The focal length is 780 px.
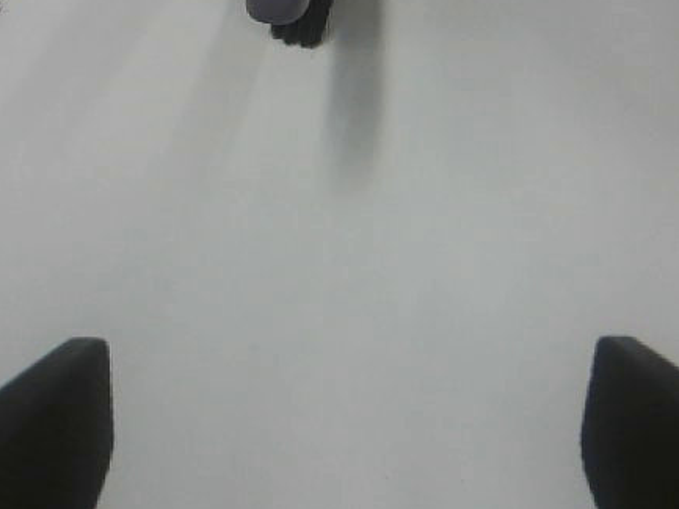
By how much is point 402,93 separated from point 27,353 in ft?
0.821

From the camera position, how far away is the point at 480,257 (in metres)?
0.399

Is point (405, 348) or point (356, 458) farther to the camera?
point (405, 348)

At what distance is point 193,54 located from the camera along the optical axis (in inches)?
18.75

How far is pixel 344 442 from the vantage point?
0.341 metres

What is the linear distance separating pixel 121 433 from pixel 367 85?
24.4 cm

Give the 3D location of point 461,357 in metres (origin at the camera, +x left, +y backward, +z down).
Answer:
(-0.056, -0.366, 0.047)

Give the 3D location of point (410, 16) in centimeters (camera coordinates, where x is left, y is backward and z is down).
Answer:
(-4.7, -50.9, -15.8)

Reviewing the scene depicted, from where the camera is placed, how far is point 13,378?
0.349 metres

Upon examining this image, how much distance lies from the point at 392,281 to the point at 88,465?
0.282m

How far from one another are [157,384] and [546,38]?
12.97 inches

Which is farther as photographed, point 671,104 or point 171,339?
point 671,104

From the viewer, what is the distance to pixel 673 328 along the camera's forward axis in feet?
1.253

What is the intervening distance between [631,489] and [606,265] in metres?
0.309

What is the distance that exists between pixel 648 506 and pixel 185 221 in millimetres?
324

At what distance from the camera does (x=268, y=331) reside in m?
0.368

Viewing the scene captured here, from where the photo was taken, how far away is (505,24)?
51.0 centimetres

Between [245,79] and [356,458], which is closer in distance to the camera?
[356,458]

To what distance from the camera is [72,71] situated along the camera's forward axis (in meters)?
0.461

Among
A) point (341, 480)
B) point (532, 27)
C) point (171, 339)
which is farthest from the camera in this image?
point (532, 27)

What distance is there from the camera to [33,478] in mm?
95

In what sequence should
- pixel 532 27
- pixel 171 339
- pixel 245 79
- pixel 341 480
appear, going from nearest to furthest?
1. pixel 341 480
2. pixel 171 339
3. pixel 245 79
4. pixel 532 27

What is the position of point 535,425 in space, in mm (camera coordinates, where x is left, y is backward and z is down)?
(-85, -350, 74)
